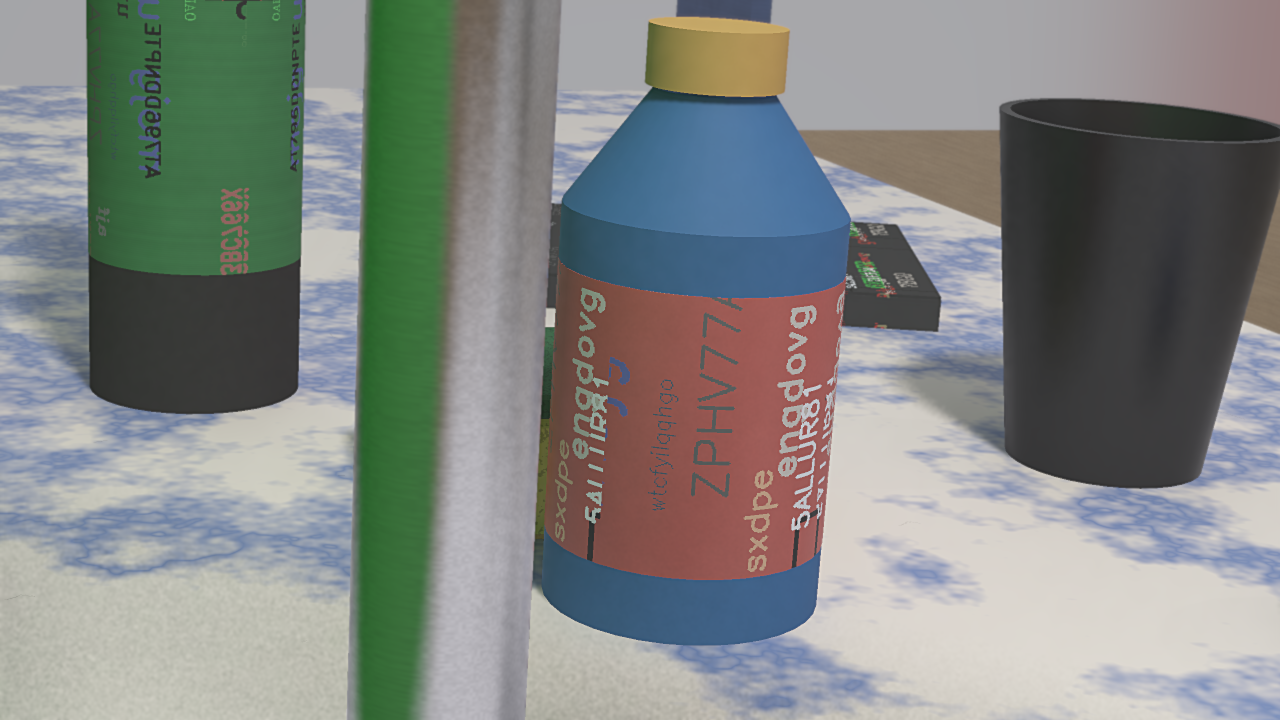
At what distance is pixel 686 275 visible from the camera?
414mm

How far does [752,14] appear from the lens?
325.6 centimetres

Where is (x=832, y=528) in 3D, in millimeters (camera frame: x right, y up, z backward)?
(48, -42, -512)

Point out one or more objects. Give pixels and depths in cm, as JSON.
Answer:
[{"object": "bottle", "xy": [696, 354], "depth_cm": 41.8}]

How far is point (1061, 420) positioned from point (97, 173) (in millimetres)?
274

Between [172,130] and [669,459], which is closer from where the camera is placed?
[669,459]

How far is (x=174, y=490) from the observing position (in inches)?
20.06

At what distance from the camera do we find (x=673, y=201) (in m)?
0.415

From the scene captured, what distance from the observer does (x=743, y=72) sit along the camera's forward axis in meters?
0.420

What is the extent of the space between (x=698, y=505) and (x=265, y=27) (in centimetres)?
20.9

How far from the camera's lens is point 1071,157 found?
0.534m

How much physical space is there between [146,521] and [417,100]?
1.070 ft

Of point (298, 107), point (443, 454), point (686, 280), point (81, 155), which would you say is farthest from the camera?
point (81, 155)

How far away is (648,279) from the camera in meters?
0.416

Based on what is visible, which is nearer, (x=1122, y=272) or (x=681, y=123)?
(x=681, y=123)

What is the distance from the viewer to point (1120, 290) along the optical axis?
1.768 feet

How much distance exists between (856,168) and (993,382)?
449.9 cm

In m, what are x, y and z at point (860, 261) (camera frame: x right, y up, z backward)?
(0.083, 0.037, -0.769)
